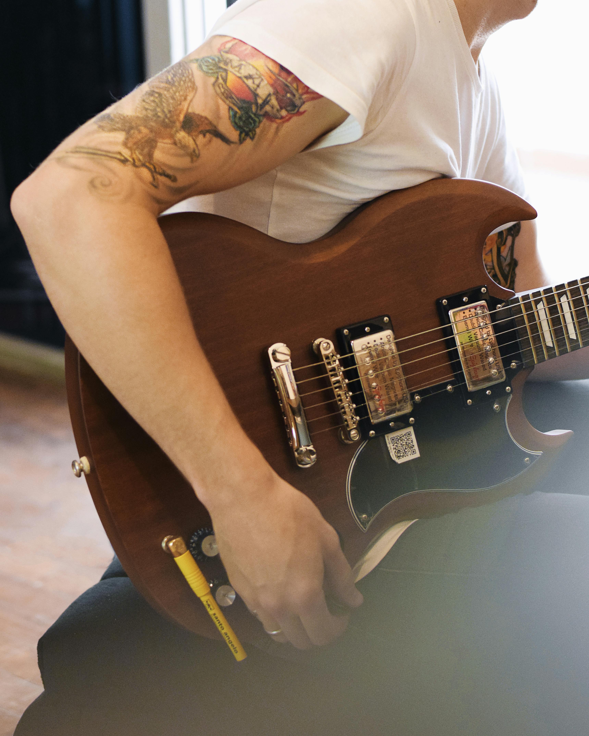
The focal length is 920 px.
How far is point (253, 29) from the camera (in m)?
0.657
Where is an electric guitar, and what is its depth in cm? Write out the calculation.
Pixel: (338, 381)
Edges: (96, 506), (585, 278)
Size in the image = √((585 - 96)² + (506 - 278)²) = 540 px
Real size ≈ 43.9 cm
Distance = focal length · real size / size in the image = 920 · 43.9 / 540 = 74.8 cm
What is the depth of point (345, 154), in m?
0.743
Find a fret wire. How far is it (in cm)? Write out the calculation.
Pixel: (536, 332)
Edges: (527, 294), (543, 360)
Size in the image = √((543 - 527)² + (360 - 294)²) = 68 px
Real size ≈ 6.0 cm
Distance = focal length · real size / size in the image = 920 · 6.0 / 68 = 81.2 cm
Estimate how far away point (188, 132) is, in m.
0.643
